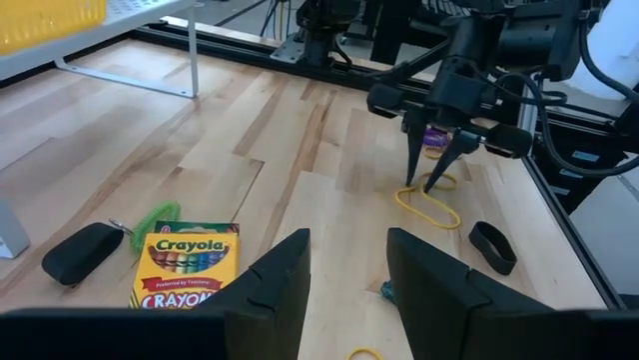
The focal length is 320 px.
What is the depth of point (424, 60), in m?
0.56
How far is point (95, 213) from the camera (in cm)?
28.7
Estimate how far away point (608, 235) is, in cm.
170.4
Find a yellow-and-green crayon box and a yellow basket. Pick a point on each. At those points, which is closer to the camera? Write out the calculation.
Yellow-and-green crayon box: pixel (187, 268), depth ≈ 24.3 cm
Yellow basket: pixel (38, 21), depth ≈ 21.6 cm
Comparison: 21.6 < 24.3
Answer: yellow basket
